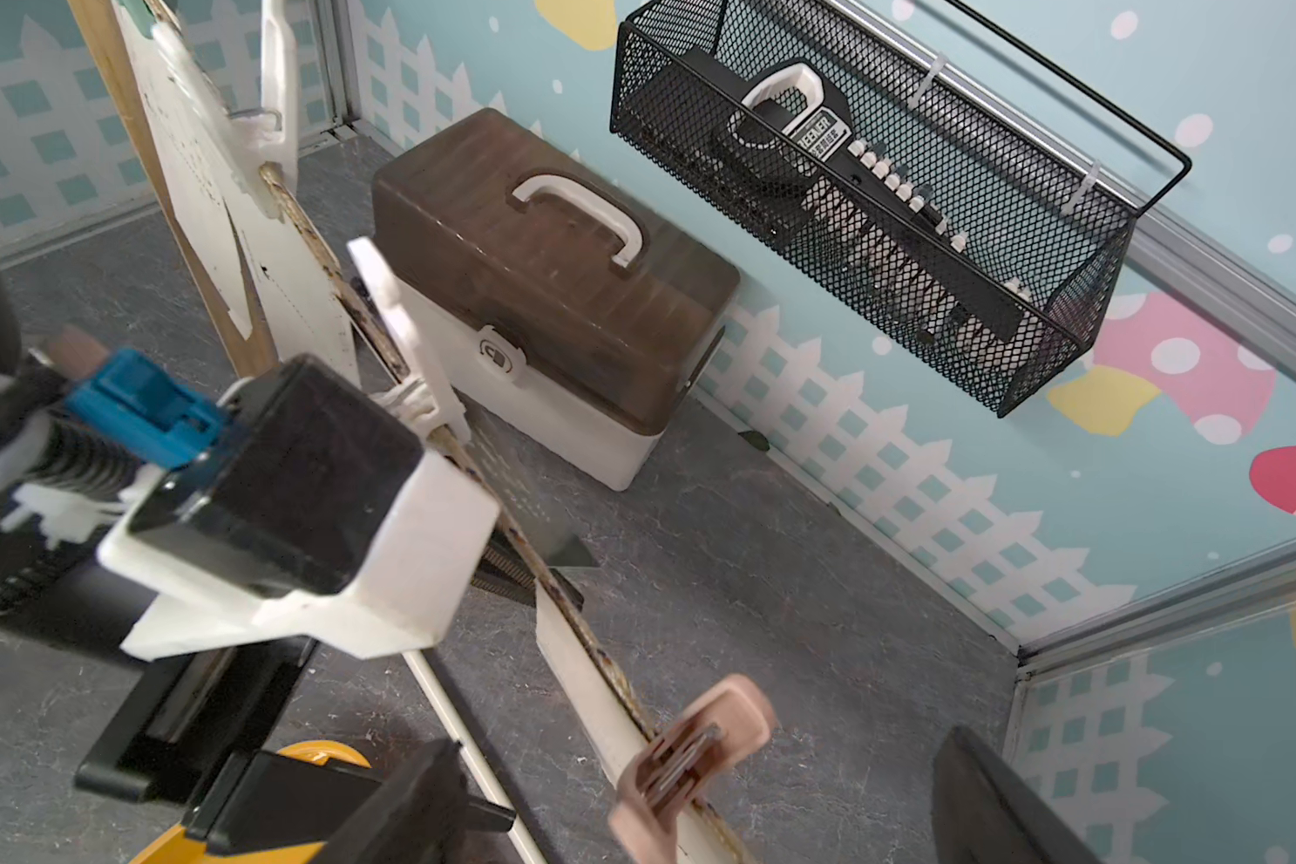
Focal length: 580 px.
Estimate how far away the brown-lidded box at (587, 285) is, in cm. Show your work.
Physical size ≈ 31.4 cm
Edge pixels: (393, 160), (701, 359)
Apparent size = √((701 - 393)² + (359 - 160)²) = 367 px
Distance from the camera = focal length · physical size / apparent size = 580 · 31.4 / 367 = 49.6 cm
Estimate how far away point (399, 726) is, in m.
0.494
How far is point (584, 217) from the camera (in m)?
0.557
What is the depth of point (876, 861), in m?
0.566
